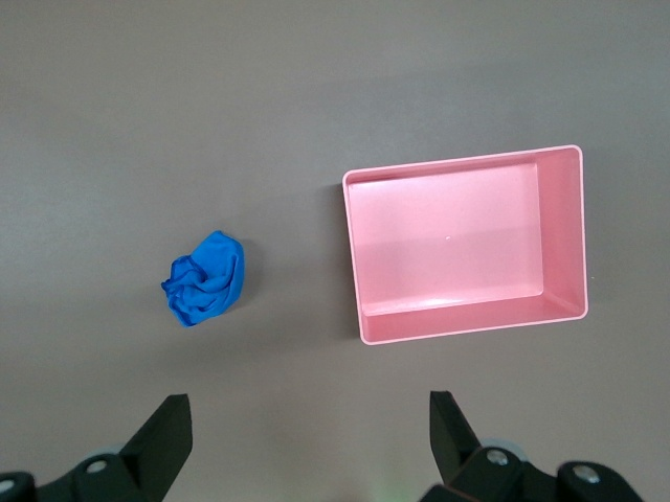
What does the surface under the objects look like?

It is a plain, smooth grey surface with a slight sheen.

Tell me if the surface at x=250, y=479 is nearer to the camera than 2m. Answer yes or no.

Yes.

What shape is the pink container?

It is a rectangular, open-topped container with slightly rounded corners.

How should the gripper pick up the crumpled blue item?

Close the fingers around the middle of the bunched-up material and lift it straight up.

